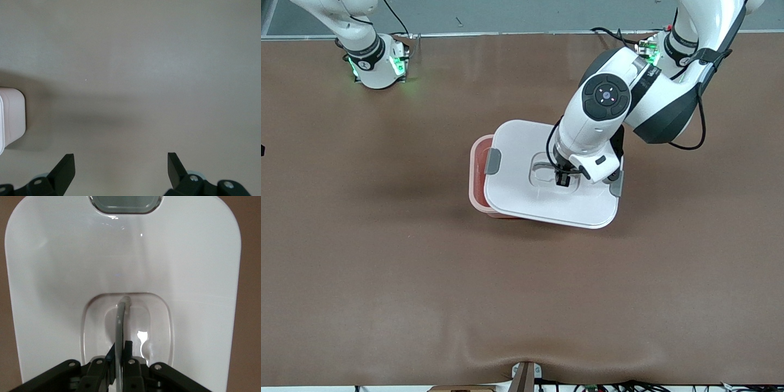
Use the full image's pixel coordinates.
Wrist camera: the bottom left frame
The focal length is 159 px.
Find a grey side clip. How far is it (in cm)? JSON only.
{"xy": [124, 202], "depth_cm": 14.0}
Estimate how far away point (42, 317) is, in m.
0.159
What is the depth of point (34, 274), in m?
0.147
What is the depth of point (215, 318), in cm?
16.1
